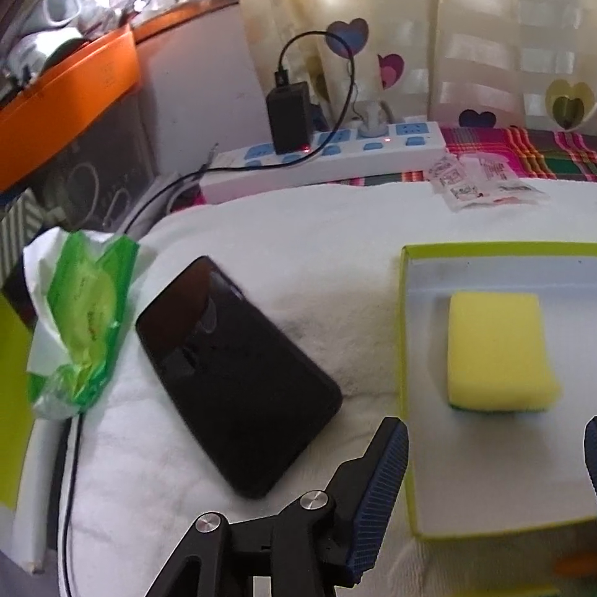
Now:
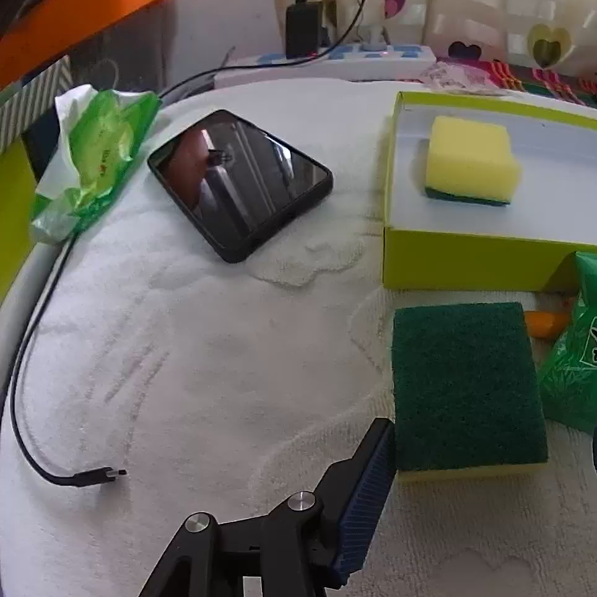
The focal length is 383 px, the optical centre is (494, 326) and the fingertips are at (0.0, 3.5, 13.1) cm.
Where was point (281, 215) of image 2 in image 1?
[293, 449]
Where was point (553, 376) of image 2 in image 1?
out of view
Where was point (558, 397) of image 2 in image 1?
out of view
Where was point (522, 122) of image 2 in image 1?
[557, 263]
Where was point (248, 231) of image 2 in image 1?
[260, 468]
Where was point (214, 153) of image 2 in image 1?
[204, 336]
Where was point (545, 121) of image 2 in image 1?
[583, 256]
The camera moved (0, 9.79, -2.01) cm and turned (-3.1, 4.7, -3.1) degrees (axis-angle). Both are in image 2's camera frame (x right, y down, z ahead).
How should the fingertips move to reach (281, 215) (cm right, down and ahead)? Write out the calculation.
In image 1: (293, 449)
Lens distortion: too large to triangulate
Depth ≈ 16.5 cm
Right of the camera ≈ -10.7 cm
Down from the camera ≈ -5.5 cm
Offset = (right, down, depth) - fingertips = (-10.7, -5.5, 16.5) - (0.0, 3.5, 13.1) = (-10.7, -9.0, 3.4) cm
If I closed now, would that point be between the fingertips? no
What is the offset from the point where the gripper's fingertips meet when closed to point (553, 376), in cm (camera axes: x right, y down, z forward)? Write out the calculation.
In image 1: out of view, so can't triangulate
Depth ≈ 14.0 cm
Right of the camera = (x - centre x) × depth / focal length = (553 - 494) × 14.0 / 383 = 2.2 cm
Down from the camera = (y - centre y) × depth / focal length = (376 - 326) × 14.0 / 383 = 1.8 cm
Offset = (right, down, depth) - fingertips = (2.2, 1.8, 14.0) - (0.0, 3.5, 13.1) = (2.2, -1.7, 0.9) cm
If I closed now, would that point be between the fingertips? maybe
